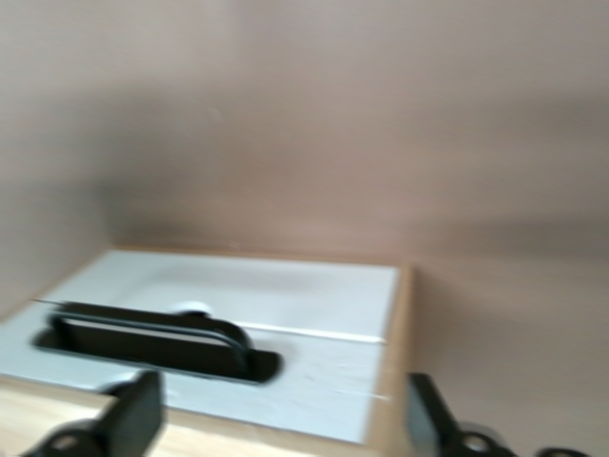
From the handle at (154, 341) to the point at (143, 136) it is 213 millimeters.
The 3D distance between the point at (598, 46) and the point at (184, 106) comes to 326 millimeters.
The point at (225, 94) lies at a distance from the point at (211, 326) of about 205 millimeters.
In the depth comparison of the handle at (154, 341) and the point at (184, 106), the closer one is the handle at (154, 341).
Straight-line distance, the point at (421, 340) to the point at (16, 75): 494 millimeters.
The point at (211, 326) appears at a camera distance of 272 millimeters.
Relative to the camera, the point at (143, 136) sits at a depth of 415 millimeters.
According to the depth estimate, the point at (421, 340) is 412 millimeters from the camera.
